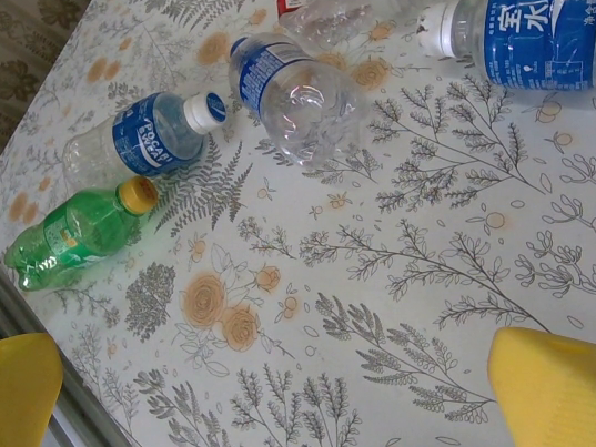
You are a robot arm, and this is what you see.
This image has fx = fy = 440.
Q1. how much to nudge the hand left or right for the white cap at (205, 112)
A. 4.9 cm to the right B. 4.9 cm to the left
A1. B

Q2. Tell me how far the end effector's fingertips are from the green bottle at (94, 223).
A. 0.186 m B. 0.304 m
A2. B

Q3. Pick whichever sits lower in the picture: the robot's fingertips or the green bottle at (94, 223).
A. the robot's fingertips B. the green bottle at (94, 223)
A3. A

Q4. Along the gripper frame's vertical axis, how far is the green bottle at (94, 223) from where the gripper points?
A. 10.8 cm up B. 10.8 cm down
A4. B

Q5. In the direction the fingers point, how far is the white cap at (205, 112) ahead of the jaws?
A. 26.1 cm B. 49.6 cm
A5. A

